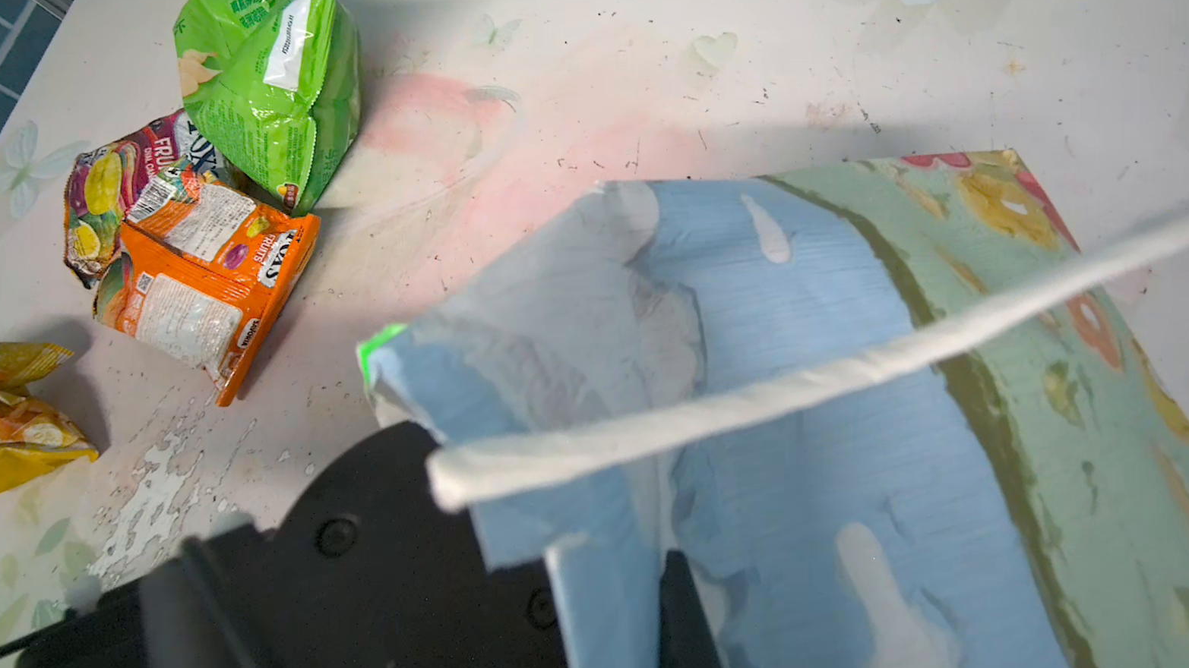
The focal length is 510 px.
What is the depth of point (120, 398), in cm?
38.8
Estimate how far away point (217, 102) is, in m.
0.371
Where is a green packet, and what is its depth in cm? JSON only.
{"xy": [266, 38], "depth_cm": 35.2}
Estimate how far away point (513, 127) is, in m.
0.416
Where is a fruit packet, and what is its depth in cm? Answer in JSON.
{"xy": [200, 278], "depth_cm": 35.4}
